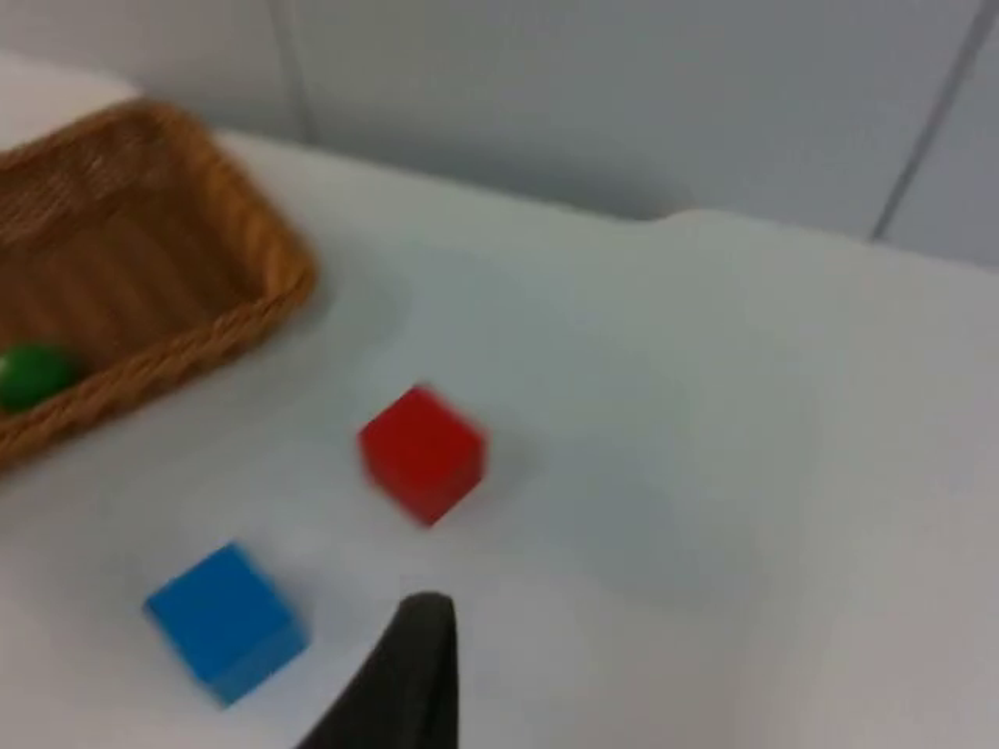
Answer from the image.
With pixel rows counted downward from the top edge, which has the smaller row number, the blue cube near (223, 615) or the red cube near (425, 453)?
The red cube.

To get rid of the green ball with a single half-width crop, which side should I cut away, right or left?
Left.

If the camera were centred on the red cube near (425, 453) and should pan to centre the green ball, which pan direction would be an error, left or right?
Right.

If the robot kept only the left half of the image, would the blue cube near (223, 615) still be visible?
Yes.

